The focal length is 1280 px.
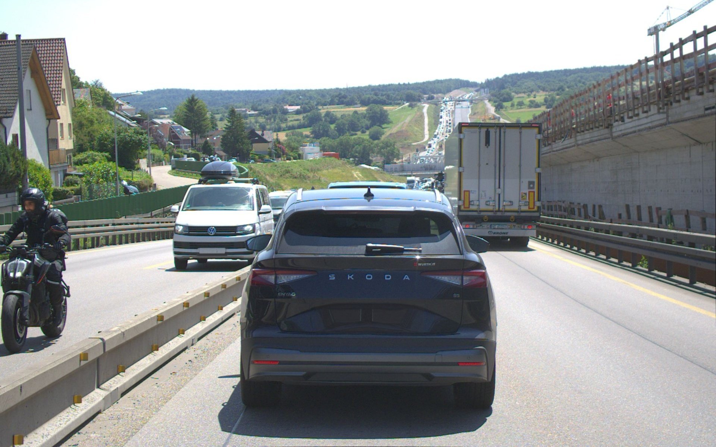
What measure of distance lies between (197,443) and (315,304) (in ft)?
3.75

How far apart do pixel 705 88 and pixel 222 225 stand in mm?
14216

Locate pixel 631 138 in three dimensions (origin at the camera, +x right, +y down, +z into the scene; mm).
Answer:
(10062, -2932, 46545)

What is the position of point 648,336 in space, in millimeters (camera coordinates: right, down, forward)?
(3342, 1339, 14599)

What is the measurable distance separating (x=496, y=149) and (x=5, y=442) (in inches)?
1326

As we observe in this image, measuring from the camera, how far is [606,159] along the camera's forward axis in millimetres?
59485

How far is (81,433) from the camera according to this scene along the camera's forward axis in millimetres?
8102

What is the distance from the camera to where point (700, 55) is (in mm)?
34979

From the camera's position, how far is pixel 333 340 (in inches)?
322

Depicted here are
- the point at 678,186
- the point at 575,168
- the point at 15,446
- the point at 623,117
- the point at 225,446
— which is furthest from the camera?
the point at 575,168

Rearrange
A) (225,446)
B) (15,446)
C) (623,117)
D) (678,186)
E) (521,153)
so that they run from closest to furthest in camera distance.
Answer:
(15,446), (225,446), (521,153), (678,186), (623,117)

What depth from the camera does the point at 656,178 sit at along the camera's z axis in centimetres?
4724

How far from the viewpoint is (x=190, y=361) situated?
1232 cm

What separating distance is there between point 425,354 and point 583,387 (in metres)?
2.84

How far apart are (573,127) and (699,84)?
27.2m

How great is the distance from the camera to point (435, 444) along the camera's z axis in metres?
8.04

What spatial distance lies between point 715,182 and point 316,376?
3215 cm

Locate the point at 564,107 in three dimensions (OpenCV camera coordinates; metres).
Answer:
(10.88, -5.76, 66.45)

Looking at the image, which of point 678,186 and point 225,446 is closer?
point 225,446

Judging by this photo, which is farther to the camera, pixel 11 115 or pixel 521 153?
pixel 11 115

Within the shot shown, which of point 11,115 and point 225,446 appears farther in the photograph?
point 11,115

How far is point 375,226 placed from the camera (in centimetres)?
840

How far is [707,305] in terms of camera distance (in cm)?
1897
